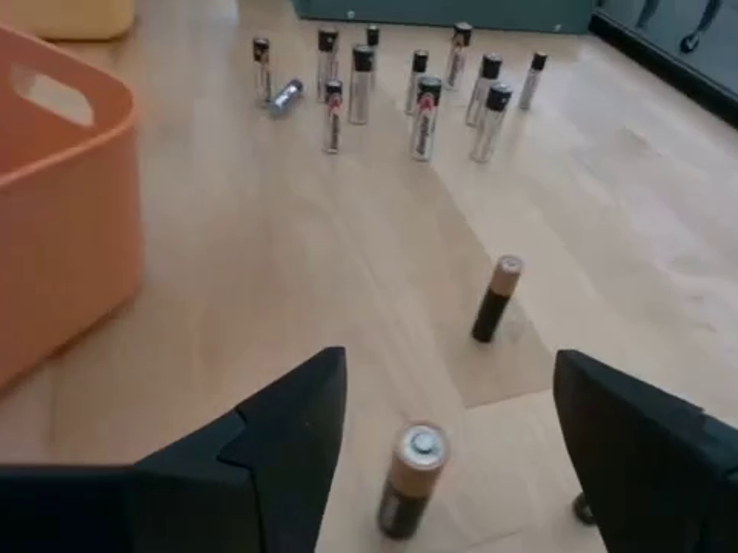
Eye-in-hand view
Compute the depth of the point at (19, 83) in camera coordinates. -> 21.9 centimeters
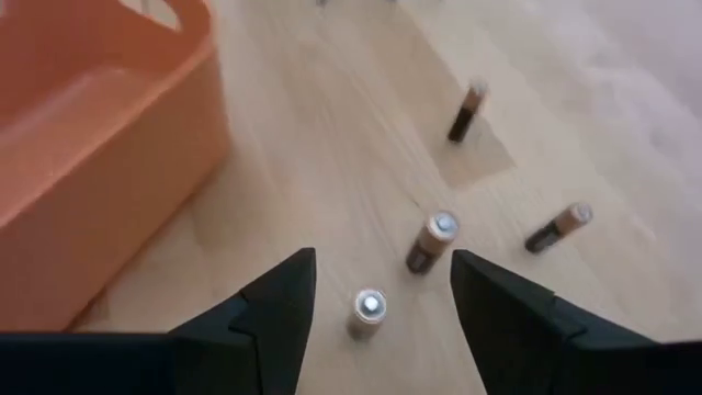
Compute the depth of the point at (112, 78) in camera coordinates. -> 23.2 centimeters
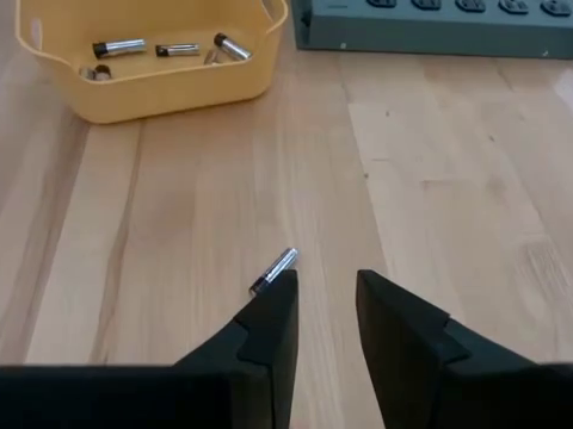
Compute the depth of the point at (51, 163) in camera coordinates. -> 31.3 centimeters
